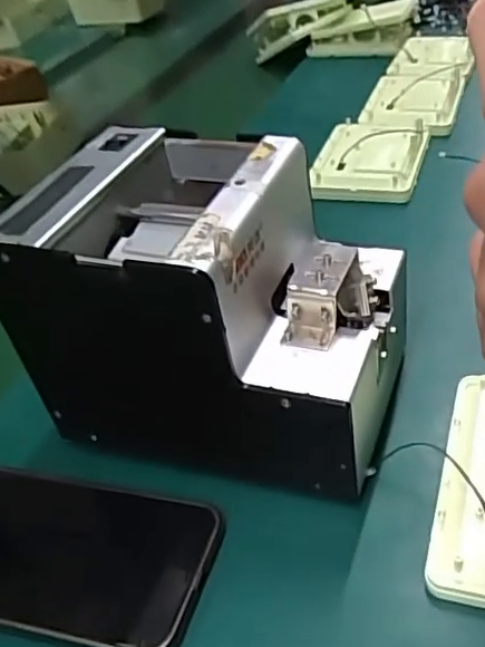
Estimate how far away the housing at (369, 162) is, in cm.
61.7
